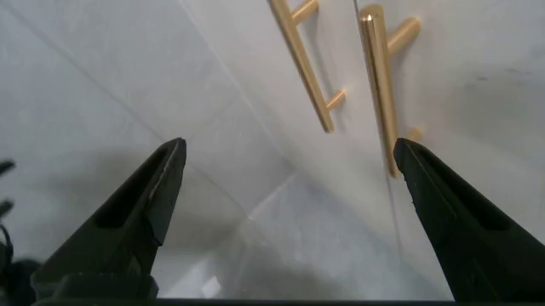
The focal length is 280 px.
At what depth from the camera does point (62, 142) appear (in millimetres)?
522

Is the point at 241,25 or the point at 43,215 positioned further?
the point at 43,215

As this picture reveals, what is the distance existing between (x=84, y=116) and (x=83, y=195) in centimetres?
19.8

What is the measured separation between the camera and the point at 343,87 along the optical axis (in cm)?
25.3

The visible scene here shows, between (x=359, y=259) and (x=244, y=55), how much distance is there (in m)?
0.58

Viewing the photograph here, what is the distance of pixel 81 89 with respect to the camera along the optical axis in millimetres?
491

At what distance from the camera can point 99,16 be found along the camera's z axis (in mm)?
448

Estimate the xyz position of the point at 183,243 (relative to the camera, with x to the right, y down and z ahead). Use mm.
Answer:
(-266, 277, 840)

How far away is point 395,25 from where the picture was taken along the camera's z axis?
0.15 metres

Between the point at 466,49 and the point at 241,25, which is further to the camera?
the point at 241,25

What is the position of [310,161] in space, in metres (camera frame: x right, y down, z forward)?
(0.091, 0.023, 0.656)

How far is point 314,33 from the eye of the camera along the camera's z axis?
221 mm

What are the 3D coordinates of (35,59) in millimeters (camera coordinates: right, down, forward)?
(-375, -148, 440)

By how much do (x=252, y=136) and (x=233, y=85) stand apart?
15.9 centimetres

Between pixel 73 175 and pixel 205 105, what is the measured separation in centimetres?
30.6

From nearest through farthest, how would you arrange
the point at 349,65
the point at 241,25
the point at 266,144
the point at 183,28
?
the point at 349,65
the point at 241,25
the point at 183,28
the point at 266,144

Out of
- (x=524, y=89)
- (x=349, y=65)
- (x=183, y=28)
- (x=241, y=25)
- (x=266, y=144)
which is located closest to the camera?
(x=524, y=89)

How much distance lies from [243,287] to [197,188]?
33.7 centimetres

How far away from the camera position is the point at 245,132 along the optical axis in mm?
724

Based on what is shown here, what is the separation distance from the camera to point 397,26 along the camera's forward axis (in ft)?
0.48

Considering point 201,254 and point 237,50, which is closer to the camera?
point 237,50

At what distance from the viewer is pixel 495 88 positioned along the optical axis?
0.13 metres

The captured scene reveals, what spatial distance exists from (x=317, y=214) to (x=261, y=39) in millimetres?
620
